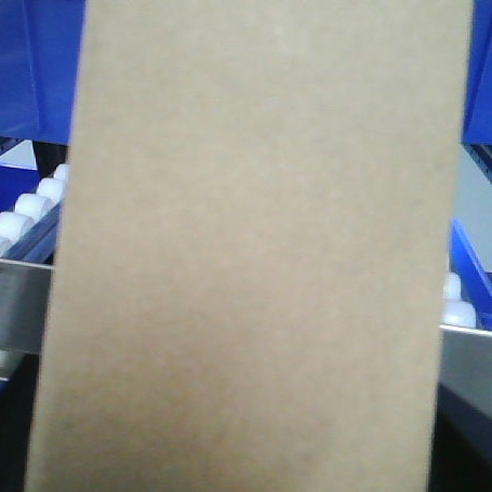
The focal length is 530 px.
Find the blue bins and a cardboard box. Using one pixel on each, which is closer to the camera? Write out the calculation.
Blue bins: pixel (10, 65), depth ≈ 53.4 cm
Cardboard box: pixel (257, 261), depth ≈ 7.6 cm
Compare the depths: 7.6 < 53.4
Answer: cardboard box
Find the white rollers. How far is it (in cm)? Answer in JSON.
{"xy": [10, 227], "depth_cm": 42.1}
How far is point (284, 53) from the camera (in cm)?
7.5
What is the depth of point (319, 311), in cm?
7.6
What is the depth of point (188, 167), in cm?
7.6
